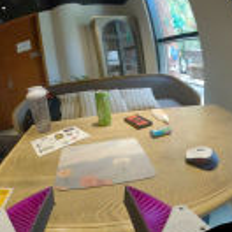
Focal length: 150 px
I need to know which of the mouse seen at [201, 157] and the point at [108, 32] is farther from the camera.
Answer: point at [108, 32]
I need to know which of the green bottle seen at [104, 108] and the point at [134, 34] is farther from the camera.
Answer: point at [134, 34]
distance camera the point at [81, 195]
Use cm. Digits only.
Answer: 30.4
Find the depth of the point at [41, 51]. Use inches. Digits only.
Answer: 105.6
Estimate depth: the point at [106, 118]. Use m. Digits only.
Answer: 0.665
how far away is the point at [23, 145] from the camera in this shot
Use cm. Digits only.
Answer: 55.5
